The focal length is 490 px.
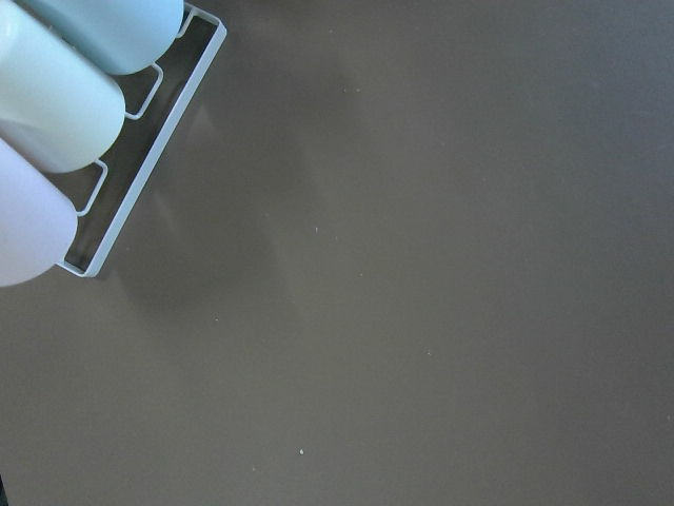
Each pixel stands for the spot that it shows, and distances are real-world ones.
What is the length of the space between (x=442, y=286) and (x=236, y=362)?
164 mm

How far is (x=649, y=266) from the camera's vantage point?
0.34 m

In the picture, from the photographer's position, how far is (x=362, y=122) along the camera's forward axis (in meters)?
0.37

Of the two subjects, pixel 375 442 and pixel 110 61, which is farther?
pixel 375 442

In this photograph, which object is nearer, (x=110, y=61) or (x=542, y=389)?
(x=110, y=61)

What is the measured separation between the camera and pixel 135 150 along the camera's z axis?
38.7 cm

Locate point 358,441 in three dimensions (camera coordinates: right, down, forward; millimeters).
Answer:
(15, 134, 356)

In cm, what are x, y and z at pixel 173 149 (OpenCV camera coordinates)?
(-13.0, -8.4, 38.7)

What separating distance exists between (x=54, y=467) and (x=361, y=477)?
0.787 ft

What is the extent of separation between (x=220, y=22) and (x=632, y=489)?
0.45 m

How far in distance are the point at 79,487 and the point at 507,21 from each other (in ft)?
1.57

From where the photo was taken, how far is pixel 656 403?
335mm

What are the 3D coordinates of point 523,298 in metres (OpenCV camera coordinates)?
(0.133, 0.031, 0.349)

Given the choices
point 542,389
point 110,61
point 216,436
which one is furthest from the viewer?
point 216,436

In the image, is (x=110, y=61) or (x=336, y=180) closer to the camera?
(x=110, y=61)

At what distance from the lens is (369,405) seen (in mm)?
356

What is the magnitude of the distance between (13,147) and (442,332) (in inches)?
11.59

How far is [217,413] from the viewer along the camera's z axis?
0.37 meters

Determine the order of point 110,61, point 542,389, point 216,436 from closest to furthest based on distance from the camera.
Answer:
1. point 110,61
2. point 542,389
3. point 216,436

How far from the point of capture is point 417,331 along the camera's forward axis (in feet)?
1.17

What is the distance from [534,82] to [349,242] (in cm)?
17.9

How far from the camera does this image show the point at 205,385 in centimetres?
37.1

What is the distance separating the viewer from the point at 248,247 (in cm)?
37.4
